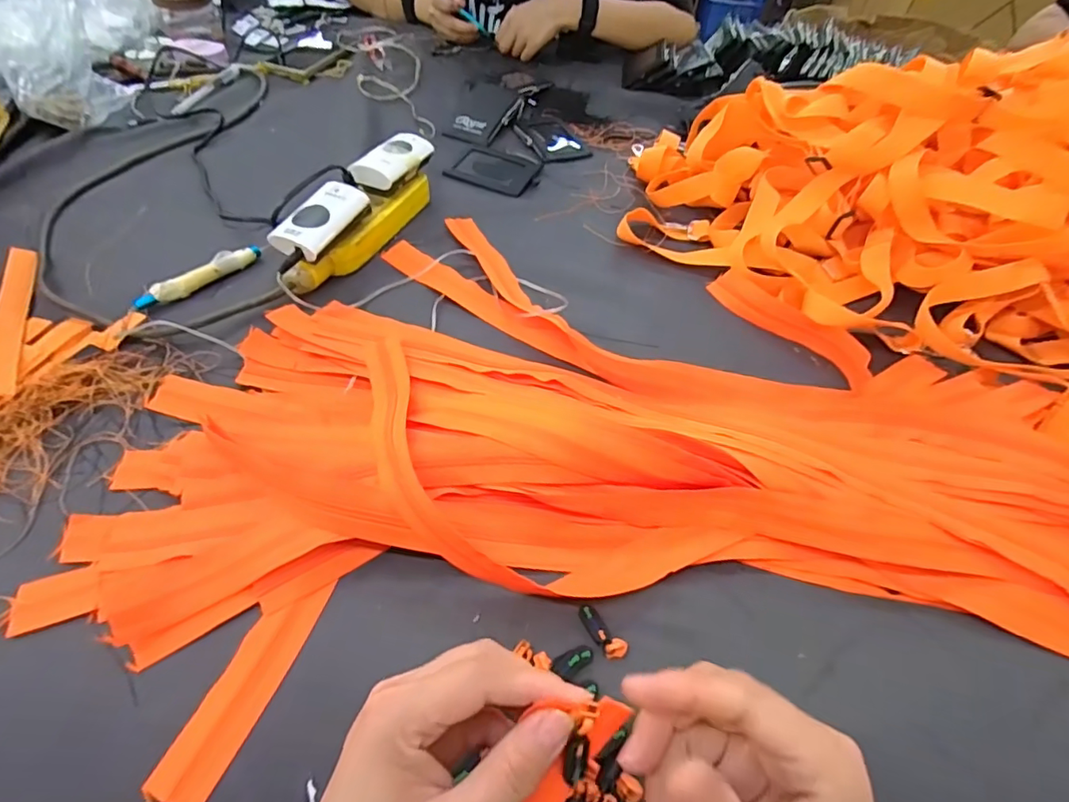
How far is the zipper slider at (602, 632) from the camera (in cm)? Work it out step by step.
Edge pixels: (578, 609), (624, 657)
Real size ≈ 4.2 cm
Apparent size = sqrt((624 - 578)^2 + (657 - 609)^2) = 66 px
Focal length ≈ 530 px
Distance from the camera = focal length * real size / apparent size = 530 * 4.2 / 66 = 33.7 cm
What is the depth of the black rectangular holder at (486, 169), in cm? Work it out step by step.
Edge pixels: (443, 174), (542, 164)
Real size ≈ 12.6 cm
Apparent size = sqrt((542 - 443)^2 + (174 - 164)^2) = 100 px
Distance from the camera = focal length * real size / apparent size = 530 * 12.6 / 100 = 66.8 cm
